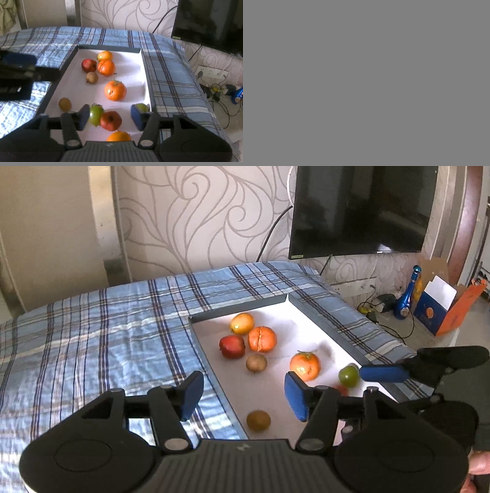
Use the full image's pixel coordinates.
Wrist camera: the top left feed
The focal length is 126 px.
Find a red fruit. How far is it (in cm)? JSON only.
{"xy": [110, 121], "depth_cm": 15.9}
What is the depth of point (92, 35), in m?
0.444
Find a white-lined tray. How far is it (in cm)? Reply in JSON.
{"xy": [145, 67], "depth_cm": 26.3}
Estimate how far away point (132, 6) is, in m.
0.518
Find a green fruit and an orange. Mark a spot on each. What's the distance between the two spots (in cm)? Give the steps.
Green fruit: pixel (95, 113), depth ≈ 17.9 cm
Orange: pixel (119, 136), depth ≈ 14.7 cm
Gap across the image ≈ 3.9 cm
Depth gap = 17.9 − 14.7 = 3.2 cm
Distance = √(gap across the image² + depth gap²) = √(3.9² + 3.2²) = 5.0 cm
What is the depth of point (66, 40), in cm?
42.4
